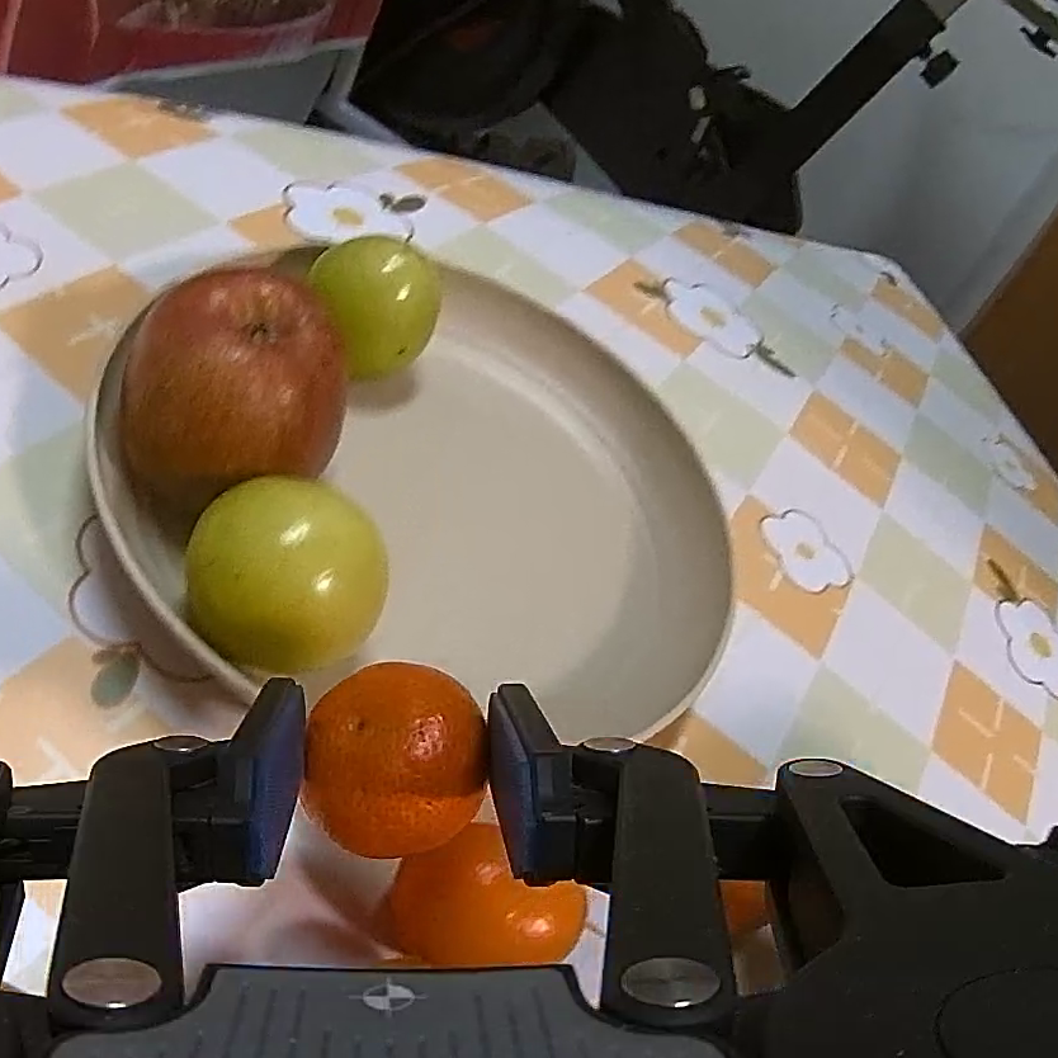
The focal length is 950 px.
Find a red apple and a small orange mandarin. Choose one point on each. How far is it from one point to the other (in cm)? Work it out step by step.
Red apple: pixel (234, 386), depth ≈ 22.5 cm
Small orange mandarin: pixel (392, 750), depth ≈ 14.2 cm
Difference across the image ≈ 7.4 cm
Depth difference = 22.5 − 14.2 = 8.3 cm
Straight-line distance = √(difference across the image² + depth difference²) = √(7.4² + 8.3²) = 11.1 cm
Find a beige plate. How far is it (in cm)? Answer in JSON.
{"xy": [574, 510], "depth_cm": 30.4}
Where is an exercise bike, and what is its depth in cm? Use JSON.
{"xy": [643, 78], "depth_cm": 115.7}
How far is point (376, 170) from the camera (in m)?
0.429
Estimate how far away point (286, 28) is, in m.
1.125
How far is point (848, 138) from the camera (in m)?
1.267
